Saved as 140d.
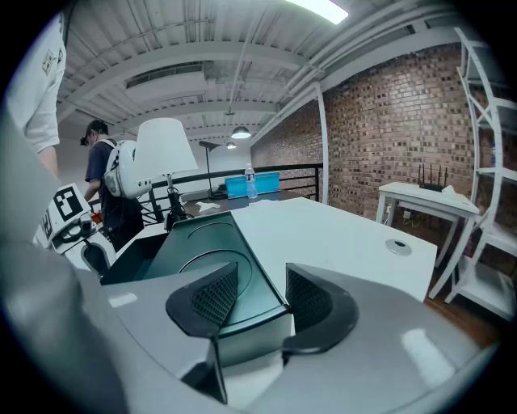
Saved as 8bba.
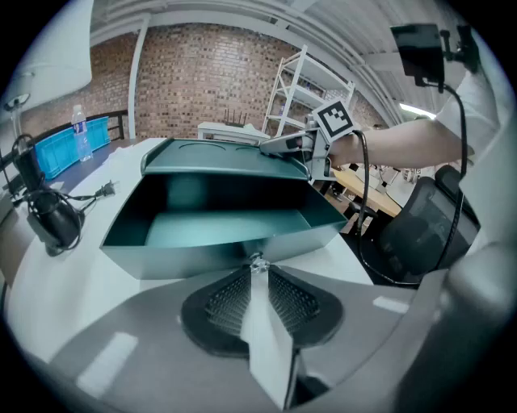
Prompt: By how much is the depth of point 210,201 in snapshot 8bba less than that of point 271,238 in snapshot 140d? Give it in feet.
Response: 0.5 ft

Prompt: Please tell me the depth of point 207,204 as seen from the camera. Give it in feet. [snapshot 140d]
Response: About 2.6 ft

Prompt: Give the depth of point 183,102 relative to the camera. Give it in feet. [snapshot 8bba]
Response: About 4.5 ft

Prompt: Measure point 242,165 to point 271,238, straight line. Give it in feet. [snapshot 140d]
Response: About 17.5 ft

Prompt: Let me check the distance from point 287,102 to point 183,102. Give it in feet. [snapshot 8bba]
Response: About 5.1 ft

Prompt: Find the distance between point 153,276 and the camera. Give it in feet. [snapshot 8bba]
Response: About 0.3 ft

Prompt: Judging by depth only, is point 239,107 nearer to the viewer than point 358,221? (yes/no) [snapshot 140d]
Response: No

